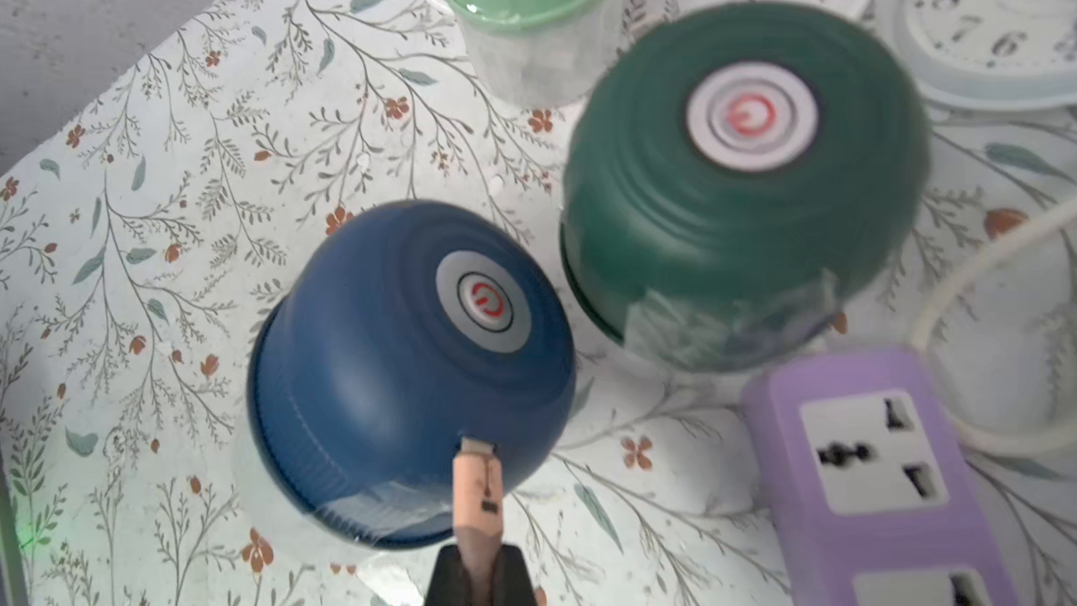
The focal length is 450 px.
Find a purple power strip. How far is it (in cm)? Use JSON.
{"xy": [883, 483], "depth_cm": 14.4}
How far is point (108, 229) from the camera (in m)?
0.304
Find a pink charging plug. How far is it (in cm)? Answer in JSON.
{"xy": [474, 489], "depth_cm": 7.6}
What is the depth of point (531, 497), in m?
0.195
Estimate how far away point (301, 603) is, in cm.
20.6
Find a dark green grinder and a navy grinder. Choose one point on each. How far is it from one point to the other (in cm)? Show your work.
Dark green grinder: pixel (739, 206), depth ≈ 9.6 cm
Navy grinder: pixel (400, 370), depth ≈ 9.1 cm
Offset across the image ≈ 7.9 cm
Depth offset = 9.6 - 9.1 = 0.5 cm
Distance = √(offset across the image² + depth offset²) = √(7.9² + 0.5²) = 7.9 cm
